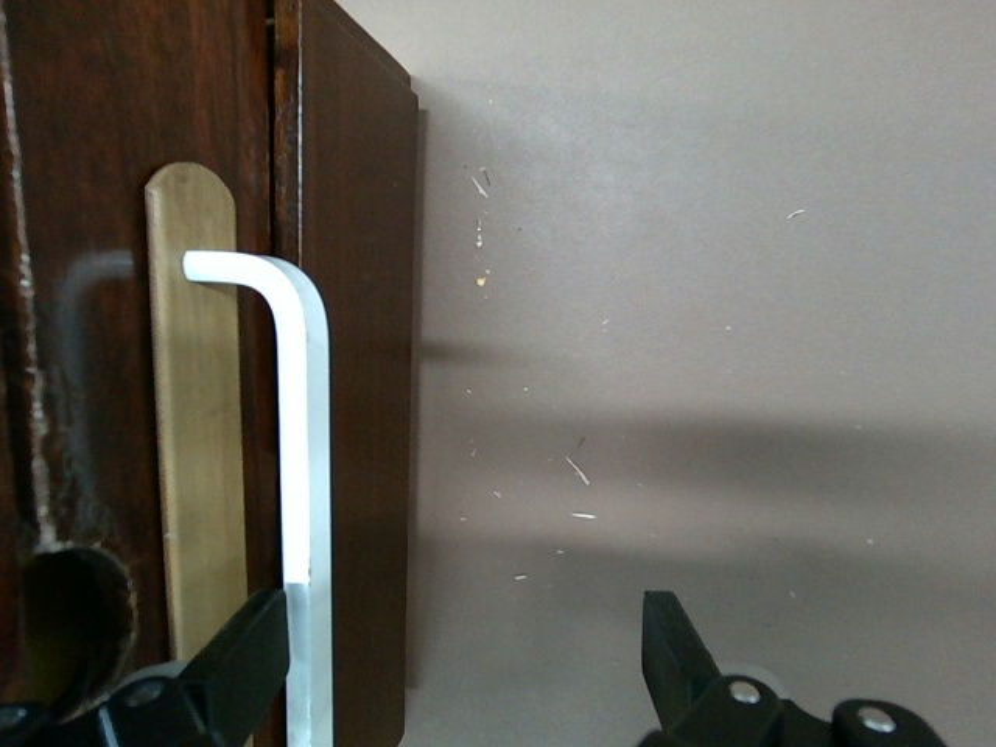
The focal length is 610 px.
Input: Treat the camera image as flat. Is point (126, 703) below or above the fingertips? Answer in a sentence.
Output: In the camera image, point (126, 703) is below the fingertips.
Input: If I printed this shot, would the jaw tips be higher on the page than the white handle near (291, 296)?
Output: No.
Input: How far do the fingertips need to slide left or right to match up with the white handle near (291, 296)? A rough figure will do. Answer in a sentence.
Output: Measured sideways from the fingers, the position of the white handle near (291, 296) is 4 cm to the left.
